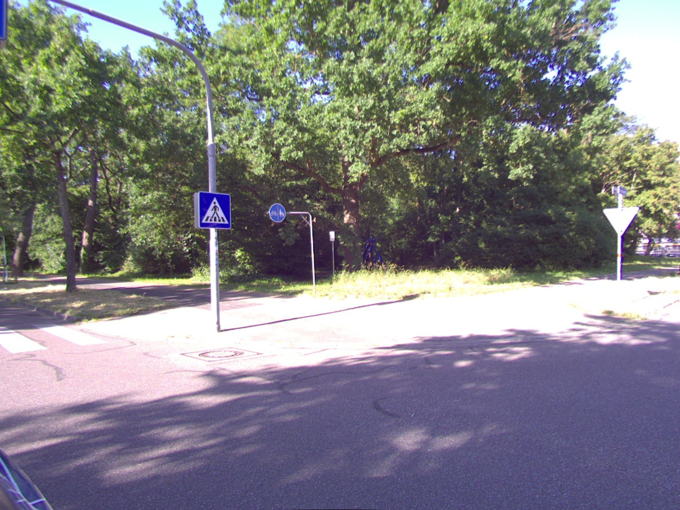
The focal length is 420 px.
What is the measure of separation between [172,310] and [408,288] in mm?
8800

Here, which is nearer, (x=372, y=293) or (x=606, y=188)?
(x=372, y=293)

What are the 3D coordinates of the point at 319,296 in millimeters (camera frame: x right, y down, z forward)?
(-681, 1377, 14388)

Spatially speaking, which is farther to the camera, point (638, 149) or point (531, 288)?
point (638, 149)

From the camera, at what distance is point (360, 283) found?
1877 cm

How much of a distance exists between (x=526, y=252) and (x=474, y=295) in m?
14.2

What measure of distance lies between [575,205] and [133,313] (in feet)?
105

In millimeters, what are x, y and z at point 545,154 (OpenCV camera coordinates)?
(7571, -3591, 15610)

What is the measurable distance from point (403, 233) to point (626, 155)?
20133mm

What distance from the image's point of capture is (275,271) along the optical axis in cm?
2274

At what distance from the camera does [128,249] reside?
33.6m

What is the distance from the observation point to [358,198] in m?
24.2

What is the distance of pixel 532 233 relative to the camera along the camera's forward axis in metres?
26.5

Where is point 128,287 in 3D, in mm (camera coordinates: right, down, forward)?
(-10999, 1628, 22093)

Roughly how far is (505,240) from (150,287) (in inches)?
824

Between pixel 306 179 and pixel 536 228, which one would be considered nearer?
pixel 306 179

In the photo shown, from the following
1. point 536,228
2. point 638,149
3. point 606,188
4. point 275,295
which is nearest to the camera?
point 275,295

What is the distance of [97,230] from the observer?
38656 mm

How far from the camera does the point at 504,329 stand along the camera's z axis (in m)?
8.89

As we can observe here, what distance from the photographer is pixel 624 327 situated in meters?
9.18

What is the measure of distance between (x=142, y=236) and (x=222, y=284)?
25.2ft

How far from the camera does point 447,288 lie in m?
15.6

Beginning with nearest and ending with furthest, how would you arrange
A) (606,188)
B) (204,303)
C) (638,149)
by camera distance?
(204,303) < (638,149) < (606,188)
